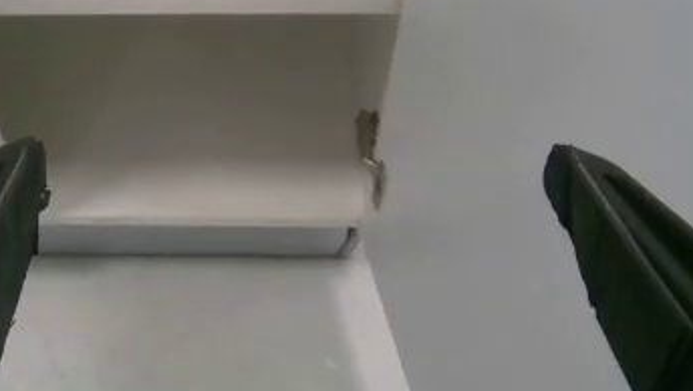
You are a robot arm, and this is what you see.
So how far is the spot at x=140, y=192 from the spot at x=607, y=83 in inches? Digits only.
21.3
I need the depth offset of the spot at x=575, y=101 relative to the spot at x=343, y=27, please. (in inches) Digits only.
-21.9
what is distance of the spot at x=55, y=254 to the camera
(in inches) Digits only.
30.6
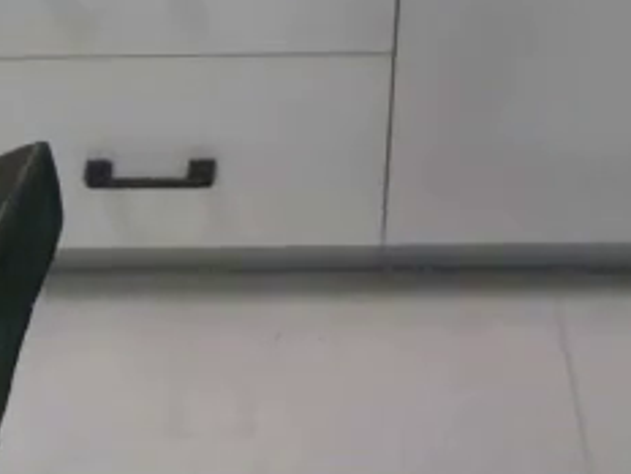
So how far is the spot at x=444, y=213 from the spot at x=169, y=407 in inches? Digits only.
11.6
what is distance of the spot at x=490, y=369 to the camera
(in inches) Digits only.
32.0
